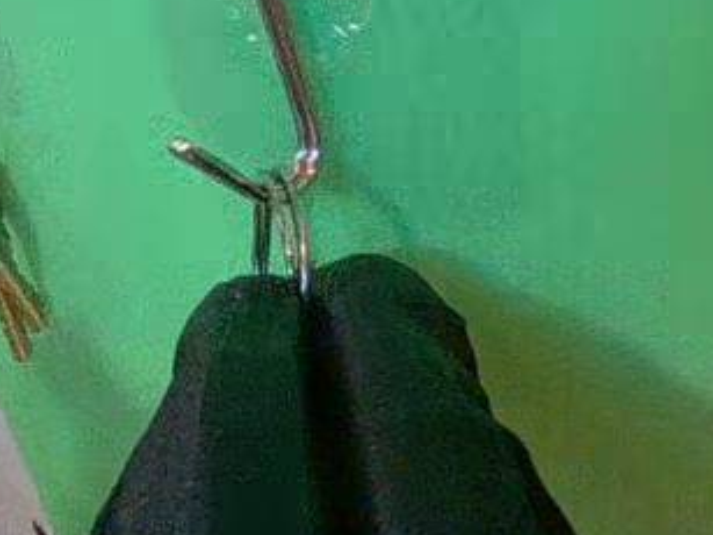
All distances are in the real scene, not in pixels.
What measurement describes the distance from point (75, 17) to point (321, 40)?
5.0cm

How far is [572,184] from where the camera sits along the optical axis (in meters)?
0.083

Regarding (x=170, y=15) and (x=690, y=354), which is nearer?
(x=690, y=354)

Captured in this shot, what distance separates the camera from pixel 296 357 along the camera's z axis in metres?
0.085

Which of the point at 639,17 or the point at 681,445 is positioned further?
the point at 681,445

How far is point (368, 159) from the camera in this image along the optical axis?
0.326ft

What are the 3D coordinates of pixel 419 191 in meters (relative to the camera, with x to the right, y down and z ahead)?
(0.006, -0.008, 0.097)

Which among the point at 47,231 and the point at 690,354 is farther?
the point at 47,231

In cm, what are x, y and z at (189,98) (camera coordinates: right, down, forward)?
(-2.1, -2.1, 11.6)

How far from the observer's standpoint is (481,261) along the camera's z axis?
96mm

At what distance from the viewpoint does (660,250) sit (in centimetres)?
8.1

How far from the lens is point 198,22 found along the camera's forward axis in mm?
107

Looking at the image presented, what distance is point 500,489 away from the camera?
0.227 ft

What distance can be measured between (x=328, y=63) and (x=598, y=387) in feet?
0.134

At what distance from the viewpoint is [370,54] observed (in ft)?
0.299

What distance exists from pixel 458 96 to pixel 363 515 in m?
0.039
